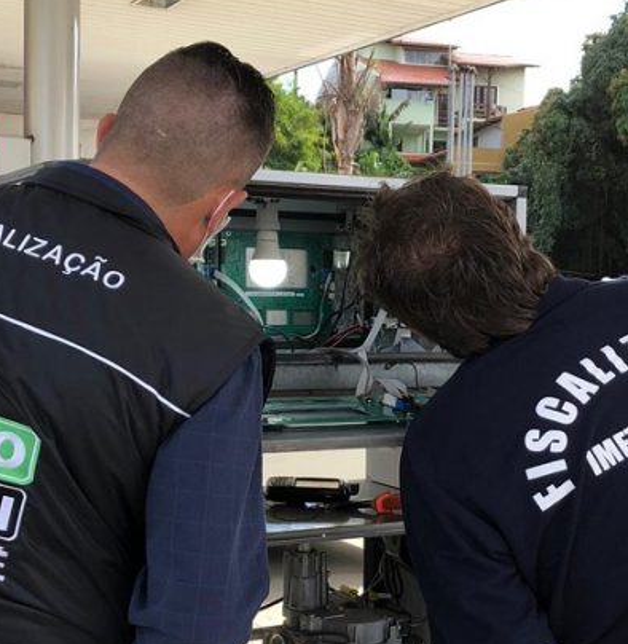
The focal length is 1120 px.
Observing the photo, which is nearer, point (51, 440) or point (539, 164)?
point (51, 440)

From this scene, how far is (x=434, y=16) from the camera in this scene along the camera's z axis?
9779mm

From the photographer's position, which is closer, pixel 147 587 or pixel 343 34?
pixel 147 587

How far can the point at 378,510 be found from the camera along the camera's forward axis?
9.23ft

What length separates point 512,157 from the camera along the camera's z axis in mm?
42731

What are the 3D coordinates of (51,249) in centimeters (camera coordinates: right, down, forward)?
(-38, -10, 164)

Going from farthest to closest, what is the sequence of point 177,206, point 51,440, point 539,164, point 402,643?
point 539,164 > point 402,643 > point 177,206 > point 51,440

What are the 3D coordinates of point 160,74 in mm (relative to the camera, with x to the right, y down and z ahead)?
(-250, -402, 1858)

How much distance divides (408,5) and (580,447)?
834 cm

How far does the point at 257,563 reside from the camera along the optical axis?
1725 millimetres

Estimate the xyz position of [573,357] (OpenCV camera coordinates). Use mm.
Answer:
(376, 52, 1621)

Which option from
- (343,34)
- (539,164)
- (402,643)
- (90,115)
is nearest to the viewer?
(402,643)

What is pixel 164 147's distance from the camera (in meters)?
1.81

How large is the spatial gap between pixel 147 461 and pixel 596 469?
2.09ft

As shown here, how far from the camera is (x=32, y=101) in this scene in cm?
615

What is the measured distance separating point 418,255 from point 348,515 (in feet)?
4.15

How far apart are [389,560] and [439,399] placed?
172 cm

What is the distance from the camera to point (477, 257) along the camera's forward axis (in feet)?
5.47

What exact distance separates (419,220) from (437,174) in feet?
0.52

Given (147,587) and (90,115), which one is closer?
(147,587)

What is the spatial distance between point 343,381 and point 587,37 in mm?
39861

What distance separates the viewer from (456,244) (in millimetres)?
1683

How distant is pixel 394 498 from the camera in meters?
2.84
